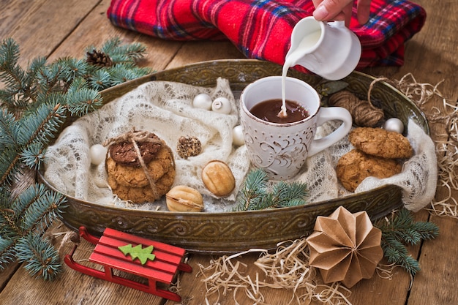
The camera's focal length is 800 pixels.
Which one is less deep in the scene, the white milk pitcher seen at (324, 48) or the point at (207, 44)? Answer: The white milk pitcher seen at (324, 48)
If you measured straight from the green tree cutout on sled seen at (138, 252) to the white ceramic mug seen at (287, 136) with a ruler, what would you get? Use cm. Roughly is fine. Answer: 20 centimetres
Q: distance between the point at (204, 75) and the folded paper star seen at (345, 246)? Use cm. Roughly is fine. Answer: 32 centimetres
